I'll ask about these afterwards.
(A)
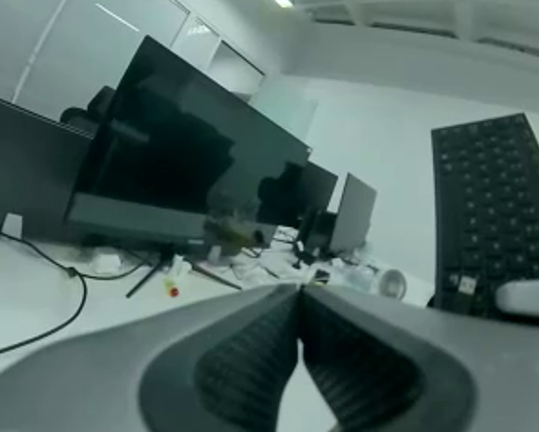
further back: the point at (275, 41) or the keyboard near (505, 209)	the point at (275, 41)
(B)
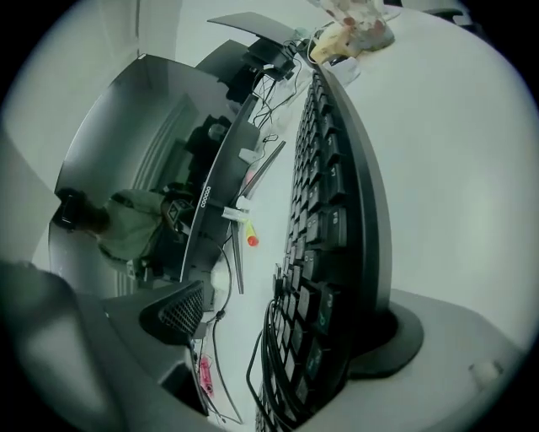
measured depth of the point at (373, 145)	9.8 cm
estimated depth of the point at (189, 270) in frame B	23.3 cm
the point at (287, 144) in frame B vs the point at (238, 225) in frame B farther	the point at (238, 225) in frame B
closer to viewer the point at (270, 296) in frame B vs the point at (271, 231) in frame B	the point at (270, 296) in frame B
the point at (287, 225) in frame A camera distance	145.2 cm
